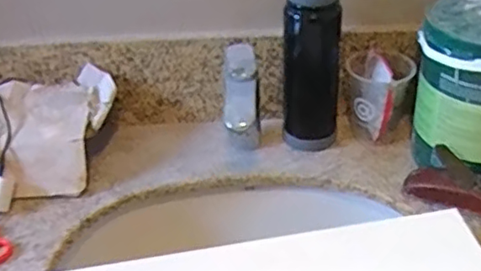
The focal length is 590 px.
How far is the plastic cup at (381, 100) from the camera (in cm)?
87.4
